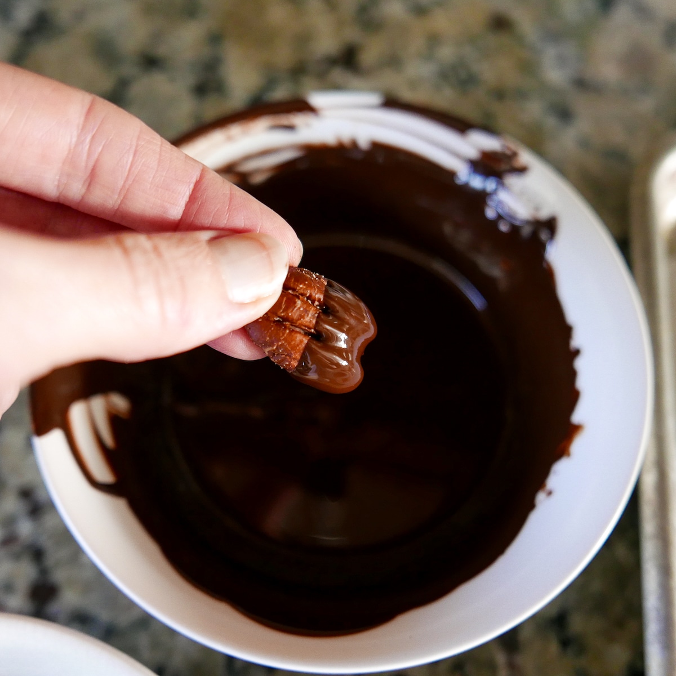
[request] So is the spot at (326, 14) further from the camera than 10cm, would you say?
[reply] yes
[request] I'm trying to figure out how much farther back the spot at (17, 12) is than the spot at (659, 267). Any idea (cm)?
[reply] 2.7cm behind.
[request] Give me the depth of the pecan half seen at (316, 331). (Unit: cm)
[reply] It's roughly 15.2cm from the lens.
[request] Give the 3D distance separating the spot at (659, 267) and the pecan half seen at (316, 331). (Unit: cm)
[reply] I'd say 7.5cm.
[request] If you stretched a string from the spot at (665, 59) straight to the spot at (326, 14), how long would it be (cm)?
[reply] Approximately 8.1cm.
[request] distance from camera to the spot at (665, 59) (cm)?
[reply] 21.3cm from the camera.
